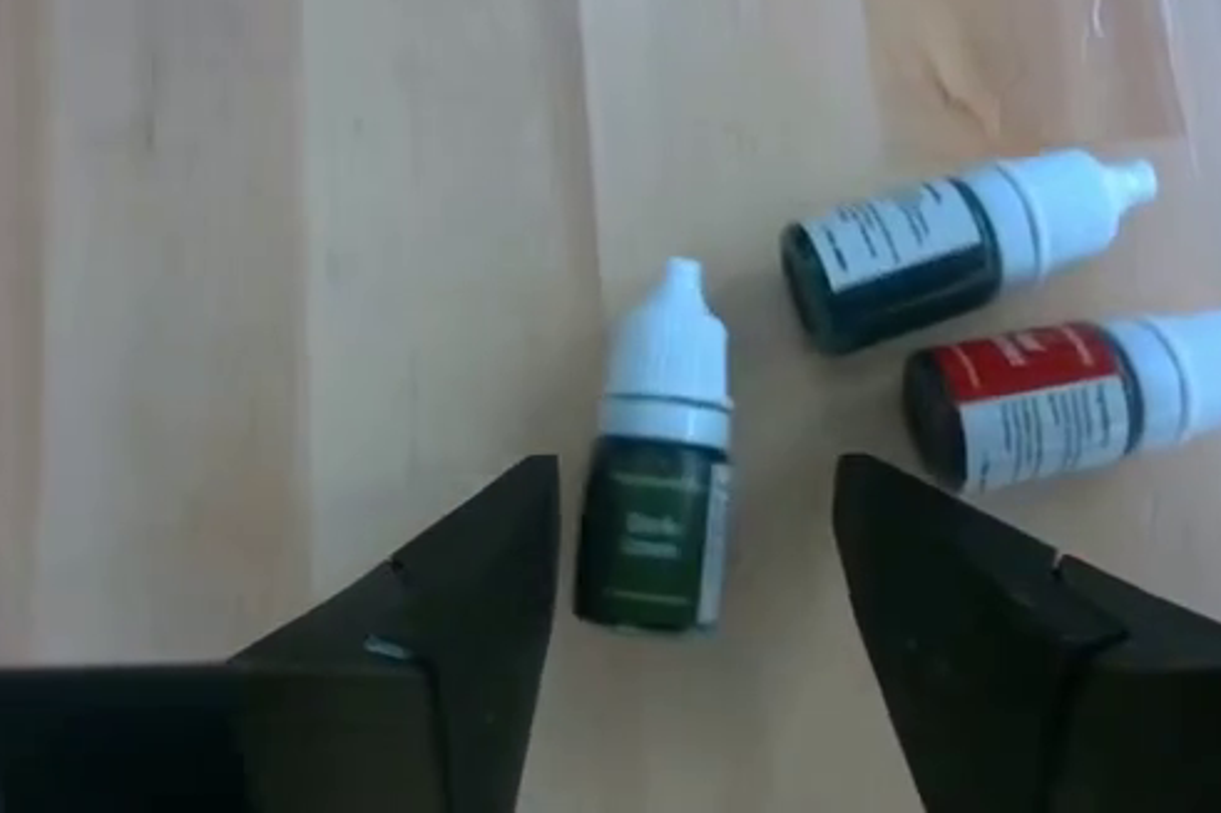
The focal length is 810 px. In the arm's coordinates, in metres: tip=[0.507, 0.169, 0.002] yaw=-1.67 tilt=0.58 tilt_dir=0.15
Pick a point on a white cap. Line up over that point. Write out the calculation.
White cap: at (1189, 376)
Going straight down, the gripper lands at: (716, 500)
Gap right in the image ≈ 0.058 m
Gap up in the image ≈ 0.015 m
Image right, in the arm's axes = (cos(yaw), sin(yaw)) = (cos(-1.67), sin(-1.67)) = (-0.099, -0.995)
Image up, in the arm's axes = (-sin(yaw), cos(yaw)) = (0.995, -0.099)
Move = gap right · image right + gap up · image up = 0.058 · (-0.099, -0.995) + 0.015 · (0.995, -0.099) = (0.009, -0.059) m
Target = tip + move = (0.507, 0.169) + (0.009, -0.059) = (0.516, 0.110) m
Length of the move = √(0.009² + (-0.059)²) = 0.060 m
Lined up before the move (within 0.02 m)? 0.060 ≥ 0.02, so no
